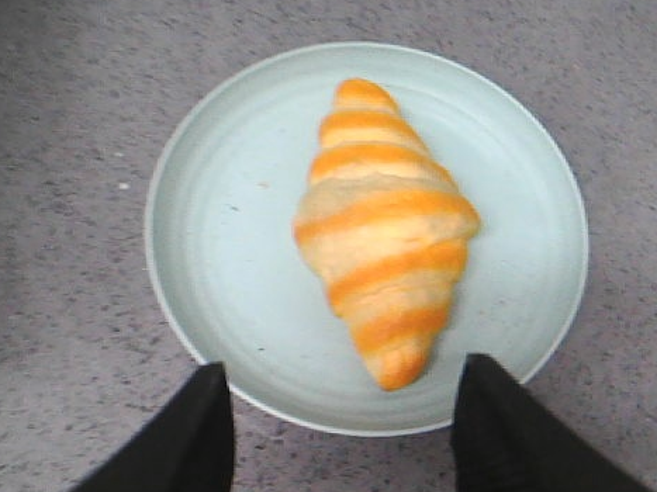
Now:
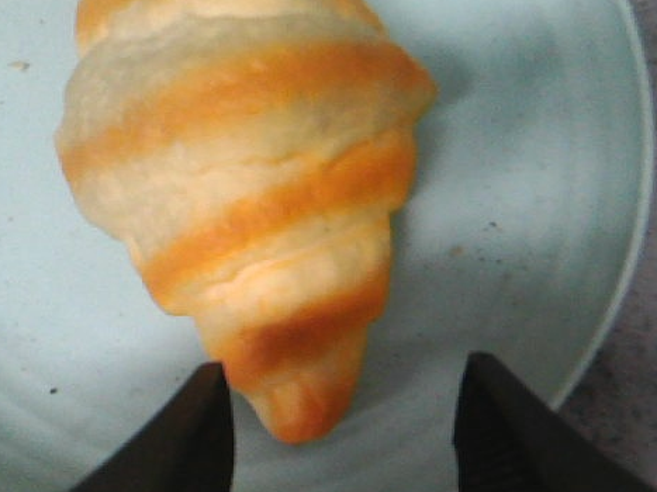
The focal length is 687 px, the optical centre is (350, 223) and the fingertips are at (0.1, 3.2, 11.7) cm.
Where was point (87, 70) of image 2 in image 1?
[321, 190]
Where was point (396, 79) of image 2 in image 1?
[465, 214]
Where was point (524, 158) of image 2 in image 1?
[521, 270]
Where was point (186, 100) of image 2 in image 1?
[373, 208]
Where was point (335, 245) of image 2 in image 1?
[428, 286]
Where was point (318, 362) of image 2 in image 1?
[411, 342]
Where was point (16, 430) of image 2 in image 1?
[242, 363]
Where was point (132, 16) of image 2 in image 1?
[348, 169]
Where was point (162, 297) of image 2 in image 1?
[337, 302]
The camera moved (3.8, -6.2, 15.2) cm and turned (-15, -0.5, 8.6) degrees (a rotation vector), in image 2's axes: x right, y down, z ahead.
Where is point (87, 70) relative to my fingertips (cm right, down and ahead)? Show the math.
In image 1: (321, 190)
Lens distortion: small
With the camera's turn undone = (321, 190) rotated by (15, 0.5, -8.6) degrees = (307, 8)
Parallax in x = 307 - 87 = 220 px
Pixels from centre = 307 - 350 = -43 px
Depth = (focal length * move right - pixels from centre * move ahead) / parallax = (687 * 3.8 - (-43) * 15.2) / 220 = (2610.6 - (-653.6)) / 220 = 3264.2 / 220 = 14.8 cm
Right of the camera = (x - centre x) * depth / focal length = (87 - 350) * 14.8 / 687 = -5.7 cm
Down from the camera = (y - centre y) * depth / focal length = (70 - 223) * 14.8 / 687 = -3.3 cm
Offset = (right, down, depth) - fingertips = (-5.7, -3.3, 14.8) - (0.1, 3.2, 11.7) = (-5.8, -6.5, 3.1) cm
Between the fingers? no
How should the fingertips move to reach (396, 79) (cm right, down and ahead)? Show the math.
In image 1: (465, 214)
Lens distortion: small
With the camera's turn undone = (465, 214) rotated by (15, 0.5, -8.6) degrees = (459, 11)
Parallax in y = 11 - 79 = -68 px
Pixels from centre = 11 - 223 = -212 px
Depth = (focal length * move down - pixels from centre * move ahead) / parallax = (687 * (-6.2) - (-212) * 15.2) / (-68) = (-4259.4 - (-3222.4)) / (-68) = -1037 / (-68) = 15.2 cm
Right of the camera = (x - centre x) * depth / focal length = (396 - 350) * 15.2 / 687 = 1.0 cm
Down from the camera = (y - centre y) * depth / focal length = (79 - 223) * 15.2 / 687 = -3.2 cm
Offset = (right, down, depth) - fingertips = (1.0, -3.2, 15.2) - (0.1, 3.2, 11.7) = (0.9, -6.4, 3.5) cm
Between the fingers? no
